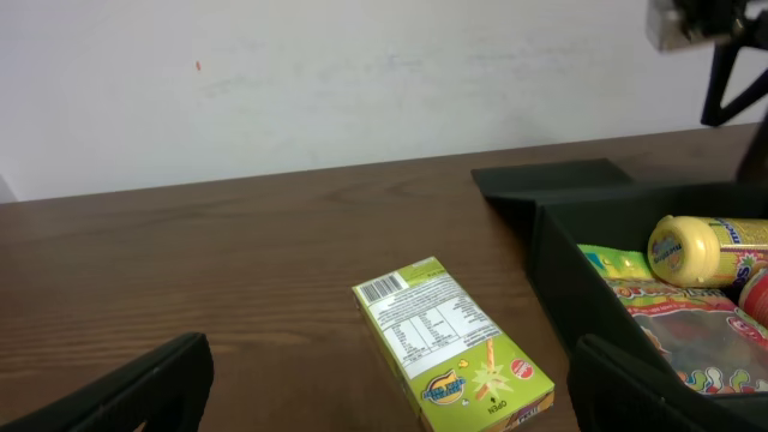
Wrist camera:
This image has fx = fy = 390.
Tell me the x, y, z offset in cm from the gripper's fingertips to the bottle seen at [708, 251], along camera axes x right, y down, z forward. (24.0, -0.8, 19.2)
